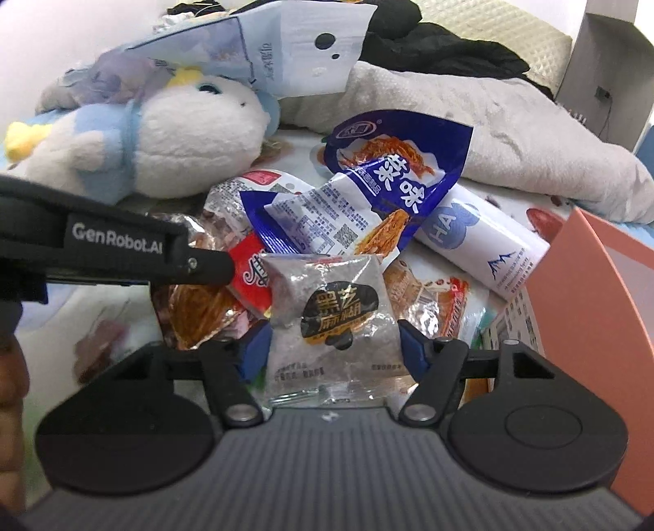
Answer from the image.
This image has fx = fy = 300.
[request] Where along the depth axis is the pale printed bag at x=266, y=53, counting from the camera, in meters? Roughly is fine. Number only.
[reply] 0.21
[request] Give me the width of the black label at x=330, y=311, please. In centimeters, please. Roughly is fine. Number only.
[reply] 3
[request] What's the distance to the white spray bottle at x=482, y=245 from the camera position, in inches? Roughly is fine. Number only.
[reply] 8
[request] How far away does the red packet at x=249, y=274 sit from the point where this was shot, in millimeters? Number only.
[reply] 170
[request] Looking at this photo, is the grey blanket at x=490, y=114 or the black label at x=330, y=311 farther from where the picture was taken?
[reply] grey blanket
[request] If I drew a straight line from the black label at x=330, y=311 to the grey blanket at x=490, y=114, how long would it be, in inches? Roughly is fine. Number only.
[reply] 16
